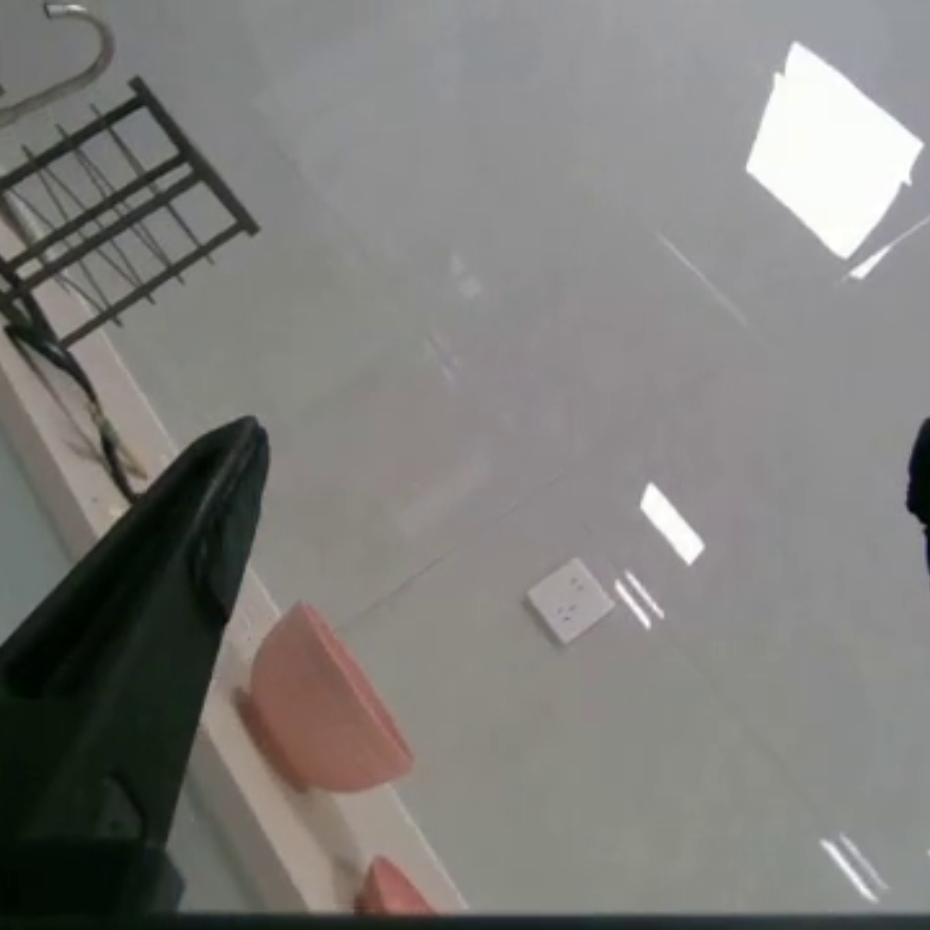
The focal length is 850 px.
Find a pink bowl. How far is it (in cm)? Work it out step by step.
Location: (313, 709)
Edges: (264, 639), (364, 789)
Size in pixels = sqrt((364 - 264)**2 + (789 - 639)**2) = 180 px
Real size ~ 12.6 cm
Distance = focal length * real size / size in pixels = 850 * 12.6 / 180 = 59.5 cm
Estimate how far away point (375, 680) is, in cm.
107.1
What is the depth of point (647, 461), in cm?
119.3
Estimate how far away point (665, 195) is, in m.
1.375
